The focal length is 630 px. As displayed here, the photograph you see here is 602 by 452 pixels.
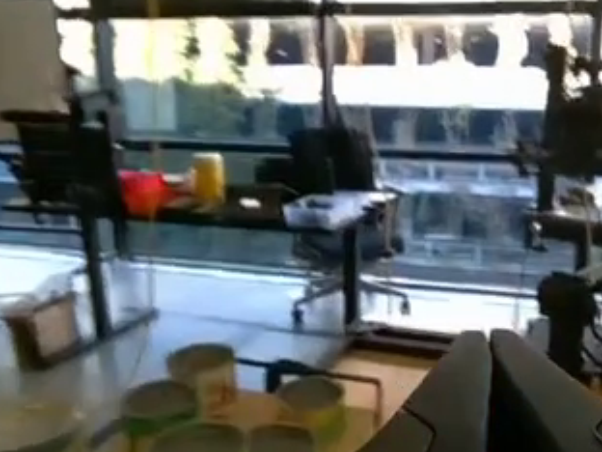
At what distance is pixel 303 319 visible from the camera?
360.0 cm

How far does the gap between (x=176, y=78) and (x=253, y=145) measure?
630 millimetres

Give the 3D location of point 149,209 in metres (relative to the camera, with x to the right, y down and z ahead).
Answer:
(-0.601, -0.064, 2.727)

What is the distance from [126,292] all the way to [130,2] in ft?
5.726

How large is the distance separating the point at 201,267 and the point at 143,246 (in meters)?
0.402

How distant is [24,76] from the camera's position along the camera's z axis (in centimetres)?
431.0

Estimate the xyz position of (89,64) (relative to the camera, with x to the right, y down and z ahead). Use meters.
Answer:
(-1.271, -0.992, 4.210)

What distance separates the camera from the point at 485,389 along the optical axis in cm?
7.7

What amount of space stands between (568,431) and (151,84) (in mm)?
4236

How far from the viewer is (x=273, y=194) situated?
8.289 ft

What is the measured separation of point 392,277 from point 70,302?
1749 millimetres

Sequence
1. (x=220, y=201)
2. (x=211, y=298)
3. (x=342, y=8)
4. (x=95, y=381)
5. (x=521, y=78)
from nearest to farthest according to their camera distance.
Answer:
(x=220, y=201)
(x=95, y=381)
(x=521, y=78)
(x=342, y=8)
(x=211, y=298)

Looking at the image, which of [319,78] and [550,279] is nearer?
[550,279]

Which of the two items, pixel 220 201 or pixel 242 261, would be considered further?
pixel 242 261

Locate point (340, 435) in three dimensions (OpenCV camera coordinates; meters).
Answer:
(0.036, 0.188, 0.558)

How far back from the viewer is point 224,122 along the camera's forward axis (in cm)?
396.4

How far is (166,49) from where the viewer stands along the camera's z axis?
4.037 m

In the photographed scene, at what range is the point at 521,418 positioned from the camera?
74 millimetres

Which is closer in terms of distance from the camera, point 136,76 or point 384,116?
point 384,116

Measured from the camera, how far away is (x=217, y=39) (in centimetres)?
391.1

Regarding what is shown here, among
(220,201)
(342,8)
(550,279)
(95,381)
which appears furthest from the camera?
(342,8)

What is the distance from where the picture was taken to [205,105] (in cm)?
399.5

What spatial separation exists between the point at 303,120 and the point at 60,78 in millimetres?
1575
